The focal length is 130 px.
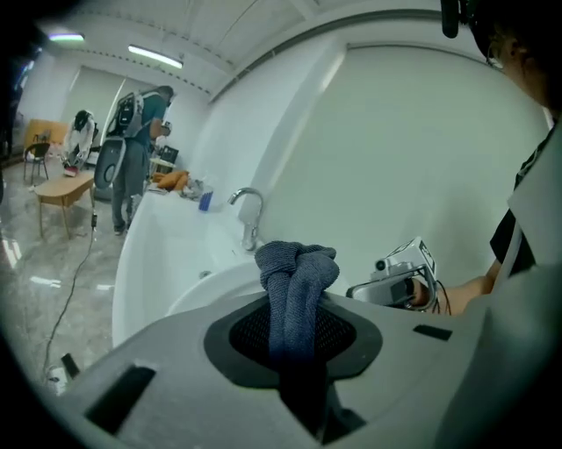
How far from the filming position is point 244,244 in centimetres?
54.2

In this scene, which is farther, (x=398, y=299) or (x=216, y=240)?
(x=216, y=240)

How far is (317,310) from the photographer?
0.259 feet

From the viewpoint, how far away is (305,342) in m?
0.069

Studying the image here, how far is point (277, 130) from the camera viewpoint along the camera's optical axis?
0.696 metres

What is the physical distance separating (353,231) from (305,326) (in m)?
0.536

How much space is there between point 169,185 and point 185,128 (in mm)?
2516

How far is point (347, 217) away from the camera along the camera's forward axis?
1.817ft

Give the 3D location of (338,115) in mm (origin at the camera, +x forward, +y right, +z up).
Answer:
(626, 315, 652)

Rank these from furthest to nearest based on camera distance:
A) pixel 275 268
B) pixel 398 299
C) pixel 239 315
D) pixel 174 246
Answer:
pixel 174 246
pixel 398 299
pixel 275 268
pixel 239 315

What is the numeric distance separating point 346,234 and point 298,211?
0.285 m

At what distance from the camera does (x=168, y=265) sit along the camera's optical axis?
16.33 inches

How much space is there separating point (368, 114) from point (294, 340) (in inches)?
35.92

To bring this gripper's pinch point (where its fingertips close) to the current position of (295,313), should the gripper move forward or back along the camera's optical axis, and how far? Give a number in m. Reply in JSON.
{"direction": "back", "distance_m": 0.034}

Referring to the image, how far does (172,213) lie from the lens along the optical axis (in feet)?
1.915

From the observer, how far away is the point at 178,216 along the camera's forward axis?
60.3 cm

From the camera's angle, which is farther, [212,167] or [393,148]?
[212,167]

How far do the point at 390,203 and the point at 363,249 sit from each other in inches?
8.59

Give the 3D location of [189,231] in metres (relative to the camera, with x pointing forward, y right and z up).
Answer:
(0.619, -0.514, -0.040)

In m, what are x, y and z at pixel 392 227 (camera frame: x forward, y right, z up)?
(0.438, 0.417, -0.012)

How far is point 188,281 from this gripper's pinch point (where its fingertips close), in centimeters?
51.7

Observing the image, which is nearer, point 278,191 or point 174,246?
point 174,246

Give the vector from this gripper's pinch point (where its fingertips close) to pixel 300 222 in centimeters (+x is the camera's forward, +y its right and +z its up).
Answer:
(59.0, 7.4, 6.5)

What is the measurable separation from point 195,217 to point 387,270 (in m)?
0.845

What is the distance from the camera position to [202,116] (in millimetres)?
2803

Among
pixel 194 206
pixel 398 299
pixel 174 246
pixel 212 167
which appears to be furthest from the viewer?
pixel 212 167

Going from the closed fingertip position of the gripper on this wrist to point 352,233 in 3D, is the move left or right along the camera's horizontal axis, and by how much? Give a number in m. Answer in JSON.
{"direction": "right", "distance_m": 0.279}
